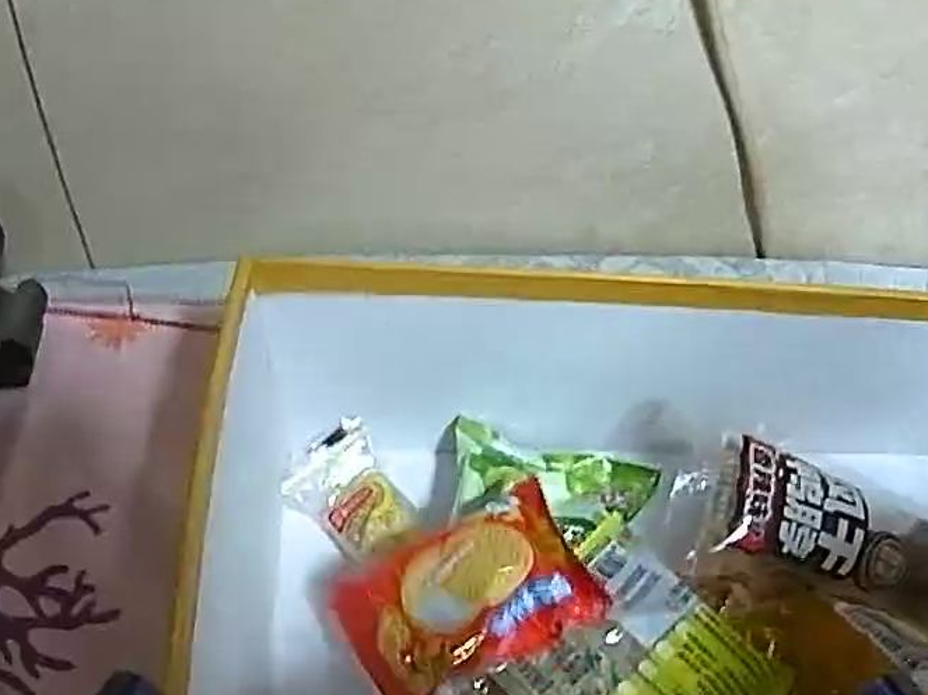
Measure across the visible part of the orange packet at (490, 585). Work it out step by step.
True span ≈ 7.7 cm
Endpoints: (361, 663), (564, 541)
Span in the image = √((564 − 361)² + (663 − 541)²) = 237 px
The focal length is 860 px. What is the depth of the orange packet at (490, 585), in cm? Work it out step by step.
Distance = focal length × true span ÷ span in the image = 860 × 7.7 ÷ 237 = 27.9 cm
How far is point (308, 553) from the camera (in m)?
0.339
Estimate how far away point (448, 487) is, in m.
0.353
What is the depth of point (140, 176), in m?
0.382
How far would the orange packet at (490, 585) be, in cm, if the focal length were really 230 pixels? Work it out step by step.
Distance = focal length × true span ÷ span in the image = 230 × 7.7 ÷ 237 = 7.5 cm
